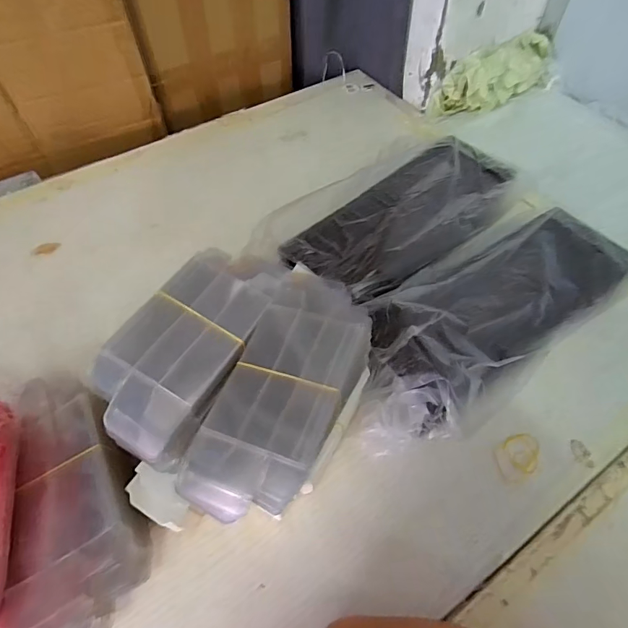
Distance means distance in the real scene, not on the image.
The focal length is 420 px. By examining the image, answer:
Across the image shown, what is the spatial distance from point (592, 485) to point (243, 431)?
0.31 meters

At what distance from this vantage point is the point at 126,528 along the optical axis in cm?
30.4

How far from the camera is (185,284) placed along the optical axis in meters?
0.37

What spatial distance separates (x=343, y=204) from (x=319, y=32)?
408mm

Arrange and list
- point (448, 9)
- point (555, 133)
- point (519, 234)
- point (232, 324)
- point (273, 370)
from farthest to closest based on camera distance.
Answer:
point (555, 133), point (448, 9), point (519, 234), point (232, 324), point (273, 370)

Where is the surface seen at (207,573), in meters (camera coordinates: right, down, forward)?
(-0.084, 0.205, 0.336)

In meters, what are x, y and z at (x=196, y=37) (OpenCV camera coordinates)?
(-0.186, -0.438, 0.655)

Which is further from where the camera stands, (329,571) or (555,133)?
(555,133)

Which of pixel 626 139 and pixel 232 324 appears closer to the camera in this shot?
pixel 232 324

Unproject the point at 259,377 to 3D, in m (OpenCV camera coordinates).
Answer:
(-0.042, 0.049, 0.324)

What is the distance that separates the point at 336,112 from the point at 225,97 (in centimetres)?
22.4

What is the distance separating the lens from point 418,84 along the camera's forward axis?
668mm

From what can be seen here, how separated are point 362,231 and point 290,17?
1.636 ft

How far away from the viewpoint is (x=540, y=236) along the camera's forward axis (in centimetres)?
44.8

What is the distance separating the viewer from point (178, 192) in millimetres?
576

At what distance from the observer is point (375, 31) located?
0.68 metres

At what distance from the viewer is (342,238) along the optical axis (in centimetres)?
45.5

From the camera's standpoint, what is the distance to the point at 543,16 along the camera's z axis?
685 millimetres

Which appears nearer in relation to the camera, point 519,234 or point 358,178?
point 519,234

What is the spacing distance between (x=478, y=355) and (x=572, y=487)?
0.14 m

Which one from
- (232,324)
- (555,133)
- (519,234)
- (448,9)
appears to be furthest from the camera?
(555,133)

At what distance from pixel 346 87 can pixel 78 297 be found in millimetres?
549

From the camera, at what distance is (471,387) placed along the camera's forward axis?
342 mm
